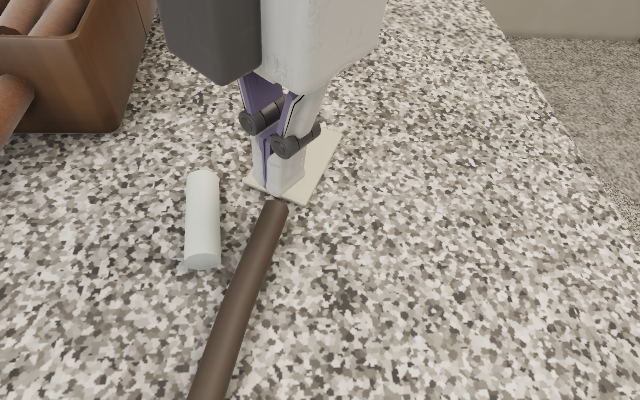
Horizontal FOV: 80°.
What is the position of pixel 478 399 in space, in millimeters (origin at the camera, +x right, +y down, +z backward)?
(96, 120, -232)

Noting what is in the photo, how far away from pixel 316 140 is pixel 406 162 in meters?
0.082

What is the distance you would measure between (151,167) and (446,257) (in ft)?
0.798

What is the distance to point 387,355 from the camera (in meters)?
0.242

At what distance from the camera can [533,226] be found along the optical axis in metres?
0.312

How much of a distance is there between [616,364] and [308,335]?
0.203 m

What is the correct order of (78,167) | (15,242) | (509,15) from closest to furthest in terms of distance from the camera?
(15,242) < (78,167) < (509,15)

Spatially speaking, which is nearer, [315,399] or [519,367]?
[315,399]

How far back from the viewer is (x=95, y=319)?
0.784 ft

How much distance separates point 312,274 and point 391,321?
0.202 ft

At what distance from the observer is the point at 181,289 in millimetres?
255

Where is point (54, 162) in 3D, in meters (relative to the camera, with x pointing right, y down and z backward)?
(-0.212, -0.030, -0.306)

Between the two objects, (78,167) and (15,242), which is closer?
(15,242)

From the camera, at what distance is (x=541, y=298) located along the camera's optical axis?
27.5cm

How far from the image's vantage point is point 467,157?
0.352 metres

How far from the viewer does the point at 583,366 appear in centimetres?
24.9

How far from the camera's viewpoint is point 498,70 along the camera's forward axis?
43.9 cm

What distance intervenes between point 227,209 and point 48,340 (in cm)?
13.6

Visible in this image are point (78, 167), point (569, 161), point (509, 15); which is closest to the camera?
point (78, 167)

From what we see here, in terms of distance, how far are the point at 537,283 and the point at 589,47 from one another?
231.1 cm

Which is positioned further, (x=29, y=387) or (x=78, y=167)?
(x=78, y=167)

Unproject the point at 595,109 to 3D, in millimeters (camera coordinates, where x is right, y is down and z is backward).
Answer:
(1224, -402, -1707)

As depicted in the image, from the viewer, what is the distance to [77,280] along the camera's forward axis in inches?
9.93
